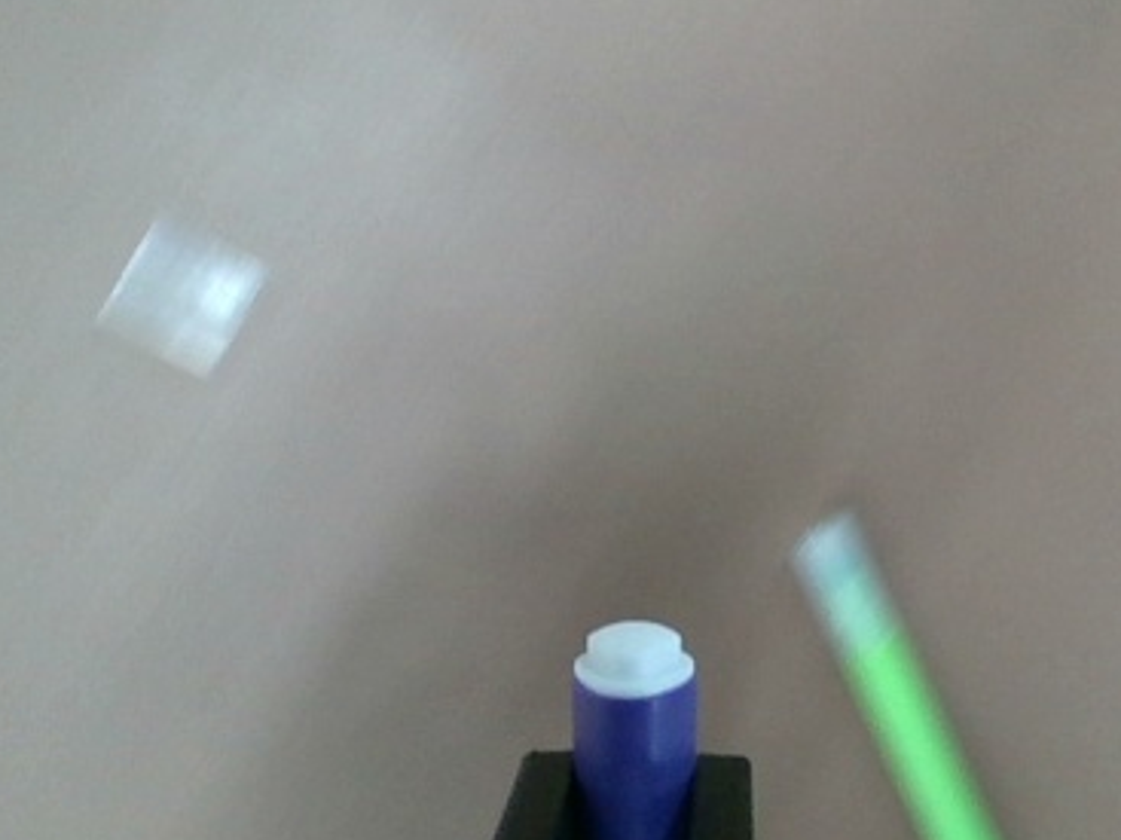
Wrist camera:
Operator: Splitting the image down the middle, would the left piece hold less or more of the green pen located at column 835, row 566 than the right piece?
Robot: less
Operator: Which has fewer pixel columns between it and the image's right edge: the purple pen located at column 630, row 673 or the green pen located at column 835, row 566?
Robot: the green pen
